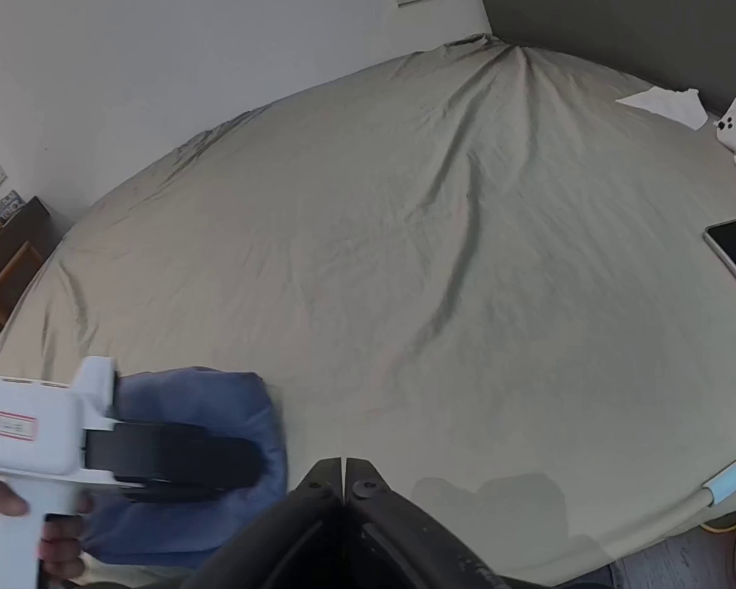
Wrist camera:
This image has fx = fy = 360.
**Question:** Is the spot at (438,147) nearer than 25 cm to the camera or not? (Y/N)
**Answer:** N

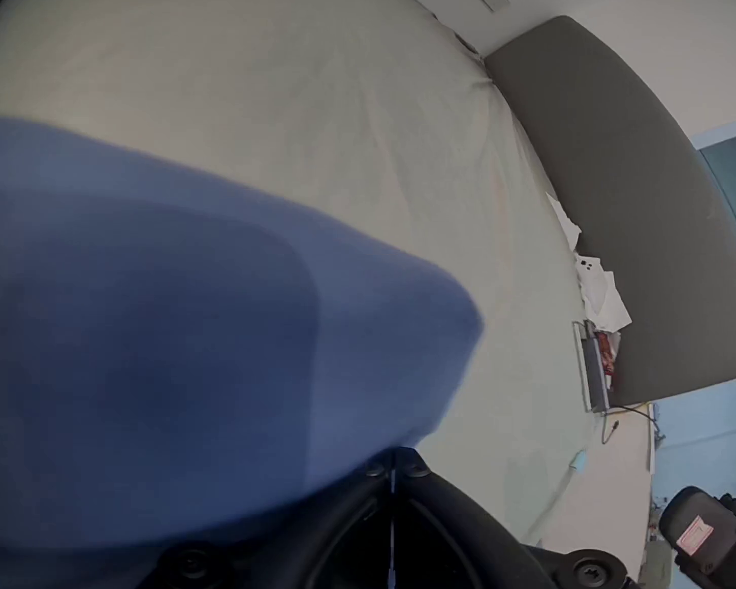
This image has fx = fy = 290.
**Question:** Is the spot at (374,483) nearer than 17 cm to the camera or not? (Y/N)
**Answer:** Y

